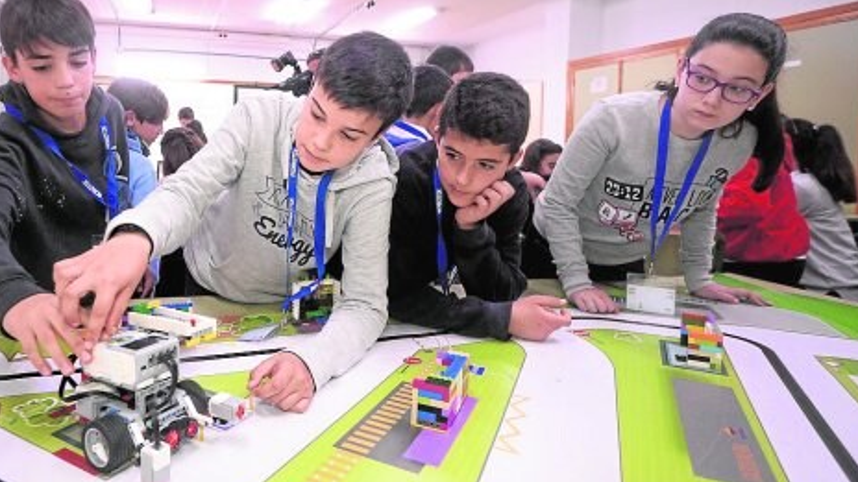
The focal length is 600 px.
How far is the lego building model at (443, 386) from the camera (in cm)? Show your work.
Endpoints: (440, 350), (440, 431)
Actual size ≈ 10.7 cm
Size in the image = 431 - 350 = 81 px
Distance from the camera = focal length * actual size / size in the image = 600 * 10.7 / 81 = 79.3 cm
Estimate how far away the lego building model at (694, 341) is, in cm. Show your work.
Endpoints: (694, 310), (694, 369)
Actual size ≈ 10.6 cm
Size in the image = 369 - 310 = 59 px
Distance from the camera = focal length * actual size / size in the image = 600 * 10.6 / 59 = 107.8 cm
